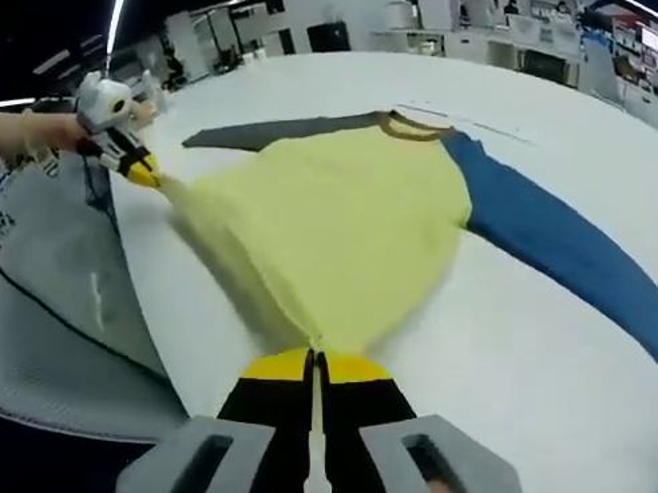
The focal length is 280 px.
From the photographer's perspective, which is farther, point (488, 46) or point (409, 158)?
point (488, 46)

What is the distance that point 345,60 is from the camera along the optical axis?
97.7 centimetres

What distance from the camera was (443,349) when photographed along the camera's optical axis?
18.9 cm

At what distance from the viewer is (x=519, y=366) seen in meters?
0.162

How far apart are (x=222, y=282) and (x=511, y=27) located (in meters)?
2.491

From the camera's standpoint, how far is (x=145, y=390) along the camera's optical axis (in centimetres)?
18.0

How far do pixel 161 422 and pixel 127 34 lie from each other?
6.146m

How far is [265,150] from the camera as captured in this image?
1.429ft

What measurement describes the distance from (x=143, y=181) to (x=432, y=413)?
1.380 ft

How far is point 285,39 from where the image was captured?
3.027 metres

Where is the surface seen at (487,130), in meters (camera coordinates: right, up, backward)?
(0.276, 0.194, -0.402)

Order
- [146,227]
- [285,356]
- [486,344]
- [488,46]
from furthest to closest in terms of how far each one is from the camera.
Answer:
[488,46] > [146,227] > [486,344] > [285,356]

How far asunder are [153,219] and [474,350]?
448 millimetres

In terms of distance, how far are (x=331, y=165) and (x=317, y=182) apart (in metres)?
0.044

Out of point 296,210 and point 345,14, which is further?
point 345,14

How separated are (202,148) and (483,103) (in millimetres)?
617

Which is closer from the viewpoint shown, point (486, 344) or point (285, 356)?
point (285, 356)

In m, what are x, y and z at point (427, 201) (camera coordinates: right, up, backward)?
(0.109, 0.049, -0.298)

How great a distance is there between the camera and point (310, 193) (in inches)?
13.56

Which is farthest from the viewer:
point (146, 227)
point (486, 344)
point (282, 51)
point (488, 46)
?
point (282, 51)

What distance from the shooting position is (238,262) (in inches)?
10.72

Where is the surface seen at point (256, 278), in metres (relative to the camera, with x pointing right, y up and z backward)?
(-0.068, -0.031, -0.258)

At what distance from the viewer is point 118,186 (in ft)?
1.707
